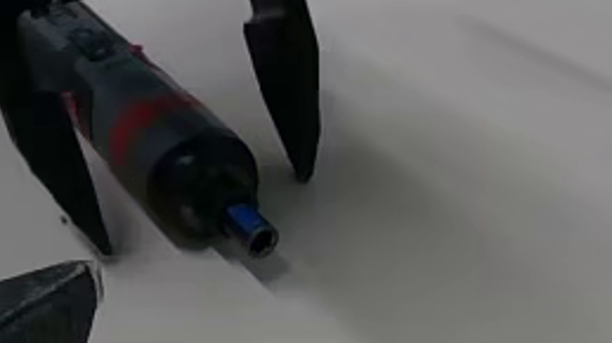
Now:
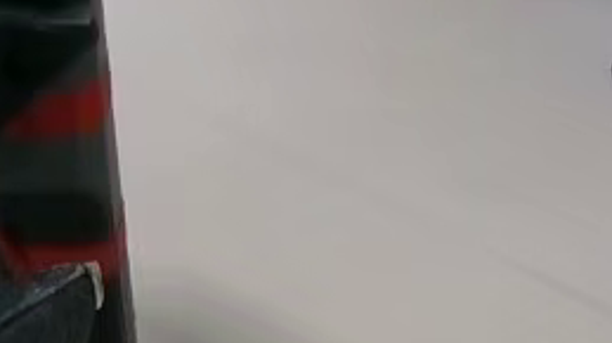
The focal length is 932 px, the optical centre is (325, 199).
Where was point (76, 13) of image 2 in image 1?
moved
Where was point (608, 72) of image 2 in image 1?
out of view
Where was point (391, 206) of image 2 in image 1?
out of view
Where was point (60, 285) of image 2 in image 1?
on the gripper
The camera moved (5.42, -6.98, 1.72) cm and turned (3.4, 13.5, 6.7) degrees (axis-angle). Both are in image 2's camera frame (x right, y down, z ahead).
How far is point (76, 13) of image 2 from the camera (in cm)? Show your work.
Match in image 1: it moved, so can't triangulate
Depth by eye ≈ 21.0 cm
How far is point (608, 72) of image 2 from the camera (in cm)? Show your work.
Match in image 1: out of view, so can't triangulate
Depth by eye ≈ 45.0 cm
